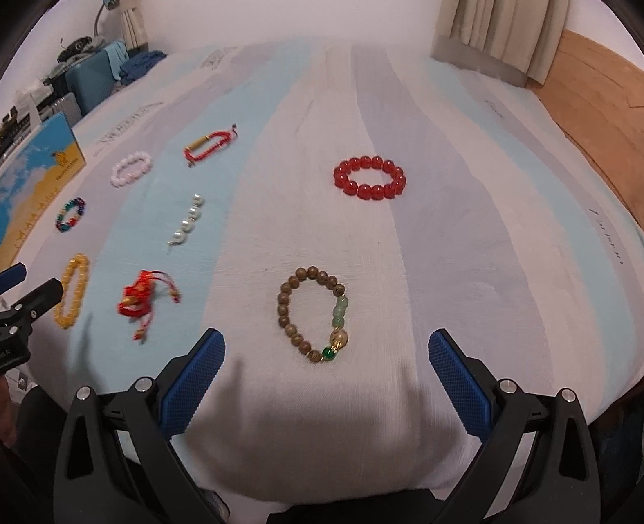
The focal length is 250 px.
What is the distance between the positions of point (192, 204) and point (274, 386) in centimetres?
18.1

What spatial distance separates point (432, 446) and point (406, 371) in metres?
0.057

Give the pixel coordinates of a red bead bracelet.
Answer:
[369,177]

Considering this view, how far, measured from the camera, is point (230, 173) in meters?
0.246

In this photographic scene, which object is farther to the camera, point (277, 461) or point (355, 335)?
point (355, 335)

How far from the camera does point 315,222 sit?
0.214 m

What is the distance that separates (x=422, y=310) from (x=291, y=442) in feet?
0.421

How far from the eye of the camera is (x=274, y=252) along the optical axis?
0.636ft

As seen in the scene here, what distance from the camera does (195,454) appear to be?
0.355 feet

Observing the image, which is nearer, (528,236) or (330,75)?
(528,236)

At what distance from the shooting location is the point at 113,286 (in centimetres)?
16.6

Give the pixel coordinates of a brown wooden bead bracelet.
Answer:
(313, 314)

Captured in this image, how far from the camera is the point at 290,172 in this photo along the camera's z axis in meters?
0.252

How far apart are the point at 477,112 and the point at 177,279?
29.79 inches

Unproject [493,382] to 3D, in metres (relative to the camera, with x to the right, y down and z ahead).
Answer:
(0.058, 0.041, 0.064)

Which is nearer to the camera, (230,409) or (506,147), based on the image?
(230,409)

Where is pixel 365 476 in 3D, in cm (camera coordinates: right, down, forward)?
(2.5, 12.9, 10.9)

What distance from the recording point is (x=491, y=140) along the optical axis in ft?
1.285

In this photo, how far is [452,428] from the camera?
0.124 metres
